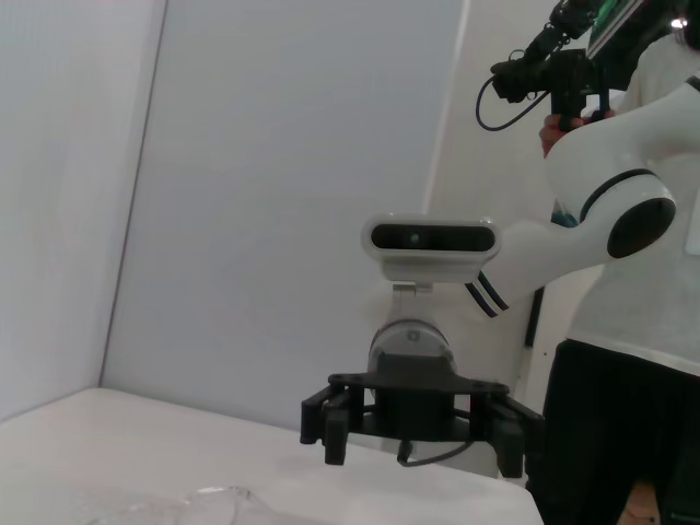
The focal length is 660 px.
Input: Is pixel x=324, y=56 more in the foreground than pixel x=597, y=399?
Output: Yep.
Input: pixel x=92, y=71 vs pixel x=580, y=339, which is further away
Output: Pixel x=580, y=339.
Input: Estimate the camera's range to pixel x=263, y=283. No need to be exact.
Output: Approximately 86 centimeters.
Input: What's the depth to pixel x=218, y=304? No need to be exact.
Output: Approximately 86 centimeters.
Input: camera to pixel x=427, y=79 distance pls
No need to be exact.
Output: Approximately 83 centimeters.
